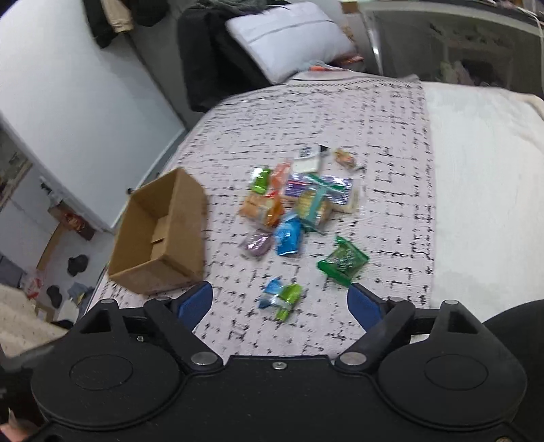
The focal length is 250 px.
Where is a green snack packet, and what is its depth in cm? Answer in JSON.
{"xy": [346, 260], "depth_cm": 29.2}
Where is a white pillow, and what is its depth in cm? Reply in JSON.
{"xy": [286, 37], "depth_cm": 63.3}
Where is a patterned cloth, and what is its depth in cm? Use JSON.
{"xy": [374, 117], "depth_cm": 45.6}
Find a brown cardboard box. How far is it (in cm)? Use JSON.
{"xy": [172, 207], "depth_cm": 37.9}
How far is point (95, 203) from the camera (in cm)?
121.7
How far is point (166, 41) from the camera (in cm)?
109.5
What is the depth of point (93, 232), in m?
1.502
